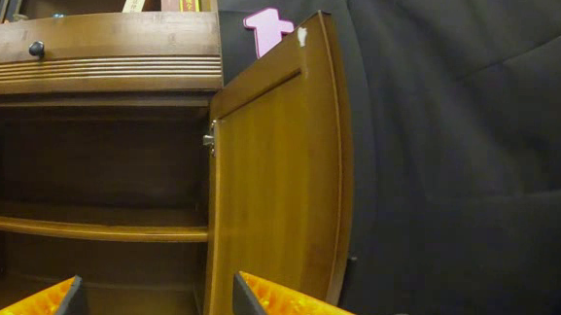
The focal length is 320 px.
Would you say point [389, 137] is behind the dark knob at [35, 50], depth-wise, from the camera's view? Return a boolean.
True
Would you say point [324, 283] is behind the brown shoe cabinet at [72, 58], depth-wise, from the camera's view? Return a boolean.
False
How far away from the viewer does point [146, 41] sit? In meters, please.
Roughly 0.408 m
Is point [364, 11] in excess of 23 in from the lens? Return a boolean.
True
